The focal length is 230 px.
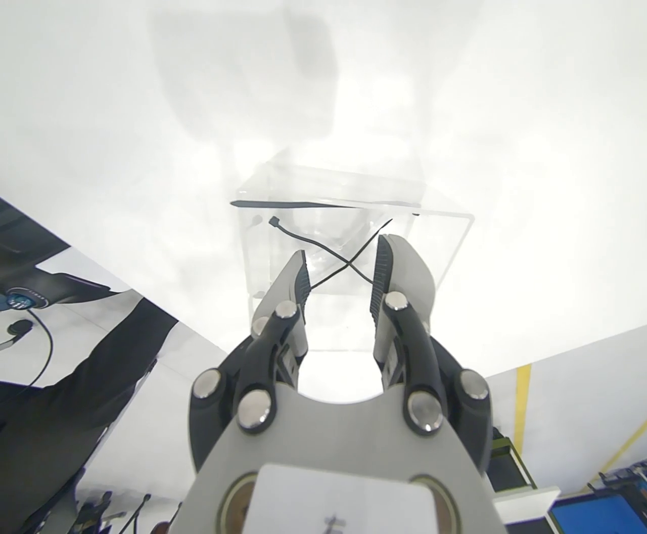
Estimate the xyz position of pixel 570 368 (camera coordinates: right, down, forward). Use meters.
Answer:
(1.620, 0.846, 1.607)

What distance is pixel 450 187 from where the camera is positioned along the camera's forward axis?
0.129m

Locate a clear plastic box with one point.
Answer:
(455, 238)

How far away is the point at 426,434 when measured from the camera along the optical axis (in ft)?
0.175

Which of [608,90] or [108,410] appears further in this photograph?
[108,410]

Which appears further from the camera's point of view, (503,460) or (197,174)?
(503,460)

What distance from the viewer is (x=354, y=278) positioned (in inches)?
6.29

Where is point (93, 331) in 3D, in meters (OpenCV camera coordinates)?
(-1.152, 0.379, 1.039)

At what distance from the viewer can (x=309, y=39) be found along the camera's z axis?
9.0 centimetres

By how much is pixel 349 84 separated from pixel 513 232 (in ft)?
0.447

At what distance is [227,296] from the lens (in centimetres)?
15.9

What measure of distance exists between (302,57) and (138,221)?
4.70 inches

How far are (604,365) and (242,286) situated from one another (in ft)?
8.435

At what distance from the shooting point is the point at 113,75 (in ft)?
0.297

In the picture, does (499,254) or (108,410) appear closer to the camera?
(499,254)

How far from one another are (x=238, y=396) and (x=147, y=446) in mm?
2650

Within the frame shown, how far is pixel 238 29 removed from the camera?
0.284 ft

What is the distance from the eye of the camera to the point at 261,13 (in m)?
0.085
